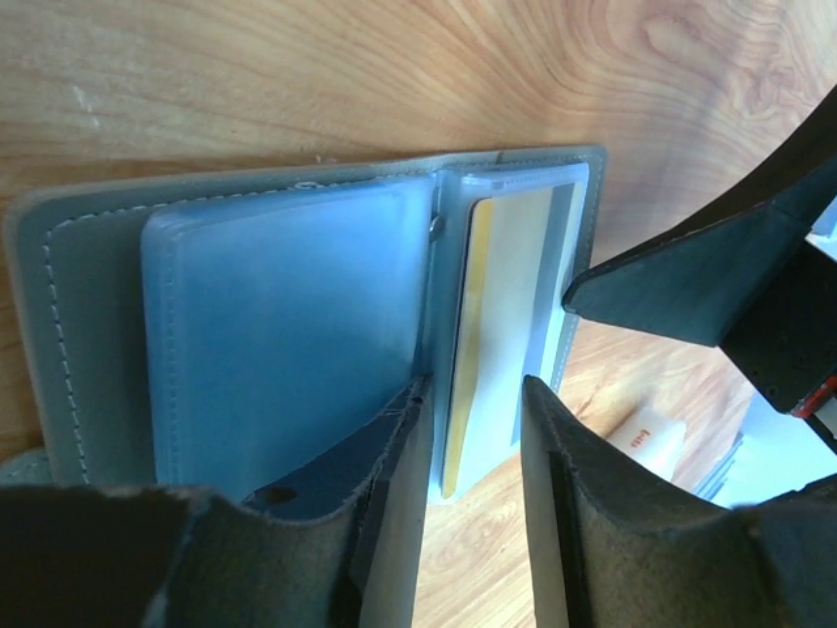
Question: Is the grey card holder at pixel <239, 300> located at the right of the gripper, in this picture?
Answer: no

